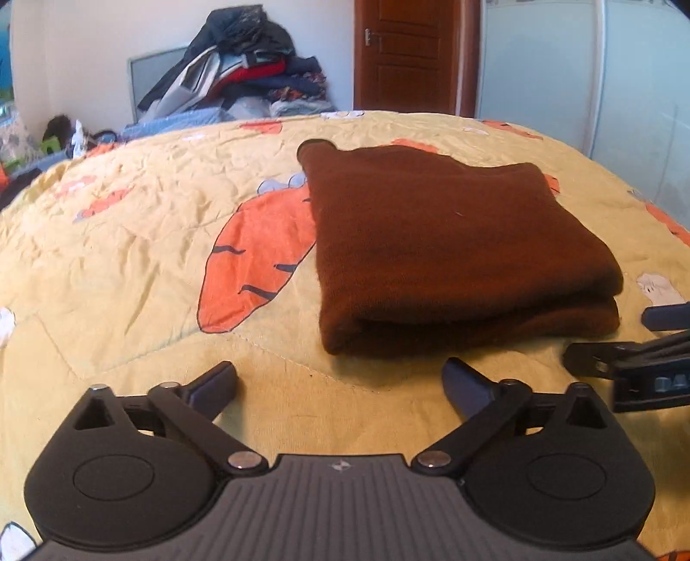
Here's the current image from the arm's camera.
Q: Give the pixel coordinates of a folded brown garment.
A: (453, 242)
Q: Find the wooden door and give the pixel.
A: (406, 56)
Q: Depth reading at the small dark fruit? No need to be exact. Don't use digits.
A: No small dark fruit visible
